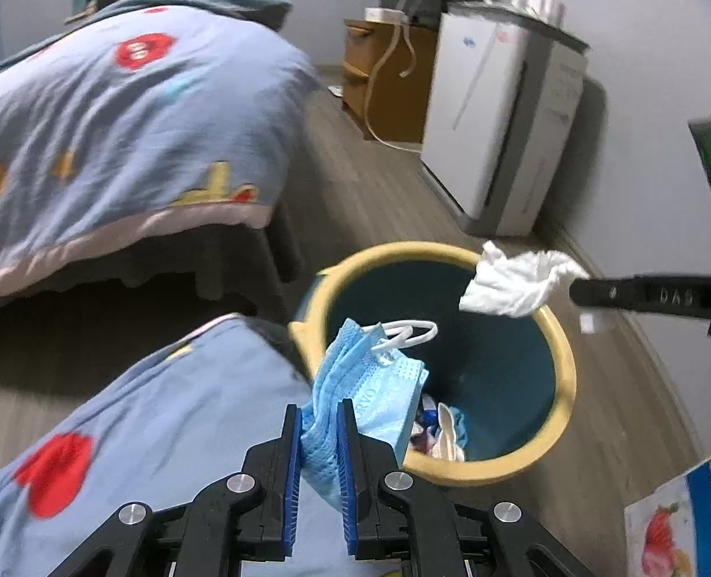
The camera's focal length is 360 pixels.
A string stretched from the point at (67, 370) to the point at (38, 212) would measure 33.1 centimeters.
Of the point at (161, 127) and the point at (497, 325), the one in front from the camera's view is the point at (161, 127).
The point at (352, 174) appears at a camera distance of 110.1 centimeters.
